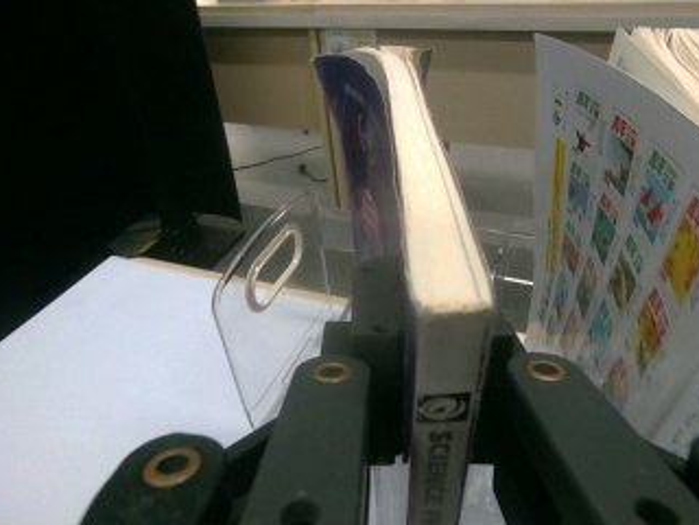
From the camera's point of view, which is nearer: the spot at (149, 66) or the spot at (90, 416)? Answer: The spot at (90, 416).
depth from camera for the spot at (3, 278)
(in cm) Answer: Around 130 centimetres.
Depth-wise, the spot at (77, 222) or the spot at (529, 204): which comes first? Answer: The spot at (77, 222).
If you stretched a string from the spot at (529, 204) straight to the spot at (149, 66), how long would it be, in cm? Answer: Around 140 centimetres.
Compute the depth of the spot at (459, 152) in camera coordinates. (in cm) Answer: Around 225 centimetres.
